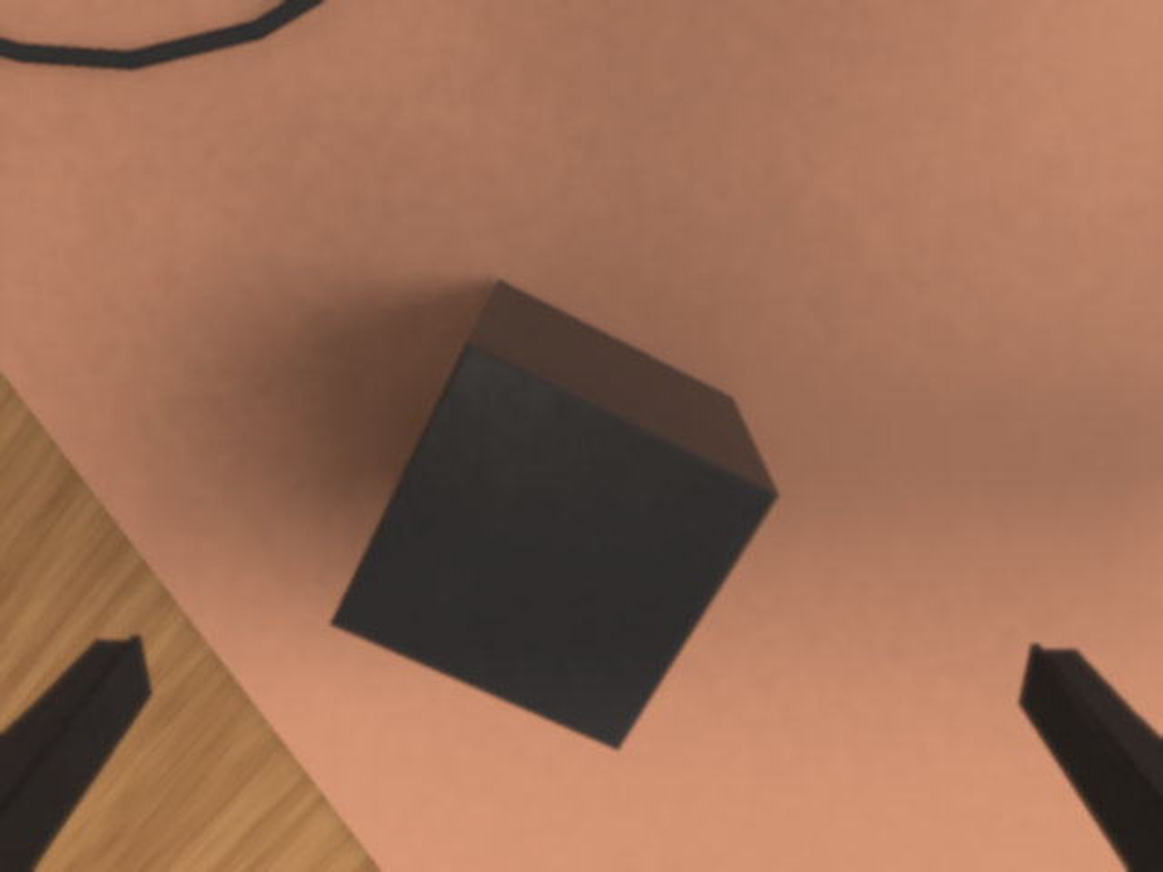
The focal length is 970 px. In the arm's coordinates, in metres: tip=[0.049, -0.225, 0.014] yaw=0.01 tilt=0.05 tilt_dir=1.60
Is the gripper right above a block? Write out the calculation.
Block: at (560, 520)
Going straight down, the gripper lands at: (585, 587)
Gap right in the picture ~ -0.004 m
Gap up in the picture ~ 0.010 m
Picture right, in the arm's axes = (cos(yaw), sin(yaw)) = (cos(0.01), sin(0.01)) = (1.000, 0.010)
Picture up, in the arm's axes = (-sin(yaw), cos(yaw)) = (-0.010, 1.000)
Move = gap right * picture right + gap up * picture up = -0.004 * (1.000, 0.010) + 0.010 * (-0.010, 1.000) = (-0.004, 0.010) m
New position = tip + move = (0.049, -0.225) + (-0.004, 0.010) = (0.045, -0.215) m
Length of the move = sqrt((-0.004)**2 + 0.010**2) = 0.011 m
Lined up (within 0.02 m)? 0.011 < 0.02, so yes
